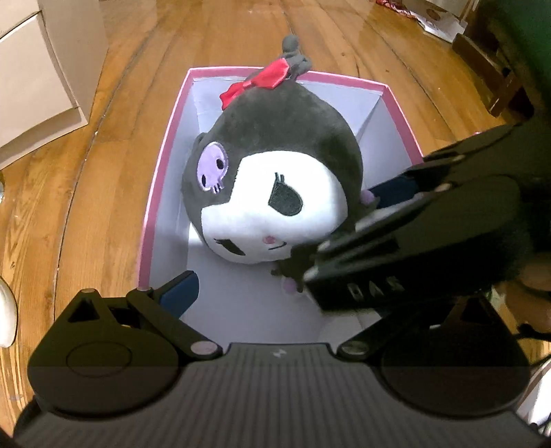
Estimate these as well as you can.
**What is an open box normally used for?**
Holding or storing things.

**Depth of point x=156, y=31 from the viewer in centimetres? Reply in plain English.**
Point x=156, y=31 has a depth from the camera of 44.8cm.

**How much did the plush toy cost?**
Can't tell from the photo.

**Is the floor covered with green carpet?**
No, it's brown wood.

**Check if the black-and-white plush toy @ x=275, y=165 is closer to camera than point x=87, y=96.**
yes

